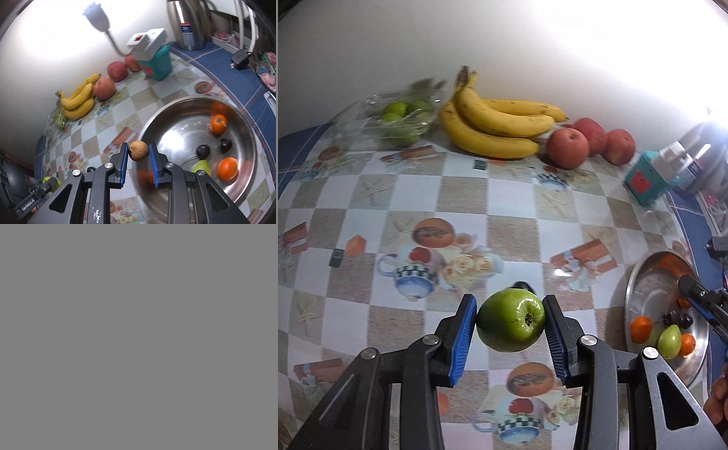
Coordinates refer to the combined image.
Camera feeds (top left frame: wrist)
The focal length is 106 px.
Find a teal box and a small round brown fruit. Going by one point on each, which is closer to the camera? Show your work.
Teal box: at (158, 65), depth: about 24.6 cm
Small round brown fruit: at (138, 151), depth: about 11.4 cm
Depths: 11.4 < 24.6
Closer to the camera: small round brown fruit
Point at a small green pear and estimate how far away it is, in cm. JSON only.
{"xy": [202, 166], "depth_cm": 12.7}
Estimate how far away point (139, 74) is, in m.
0.343
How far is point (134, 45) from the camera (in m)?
0.185
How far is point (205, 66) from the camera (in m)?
0.245
